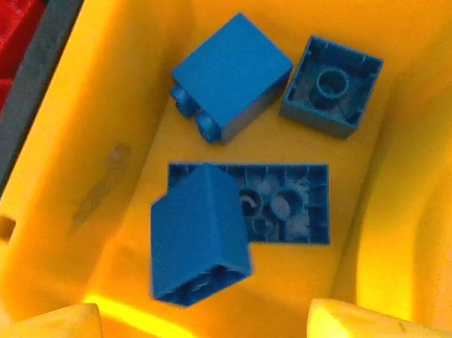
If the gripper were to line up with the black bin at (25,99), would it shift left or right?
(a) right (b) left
(b)
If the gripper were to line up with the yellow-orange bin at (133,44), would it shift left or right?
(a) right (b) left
(b)
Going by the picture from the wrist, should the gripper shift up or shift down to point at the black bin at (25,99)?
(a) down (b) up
(b)
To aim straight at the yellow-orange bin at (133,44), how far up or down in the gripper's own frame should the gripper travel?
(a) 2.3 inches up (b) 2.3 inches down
(a)
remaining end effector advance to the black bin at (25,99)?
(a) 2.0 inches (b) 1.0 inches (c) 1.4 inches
(c)
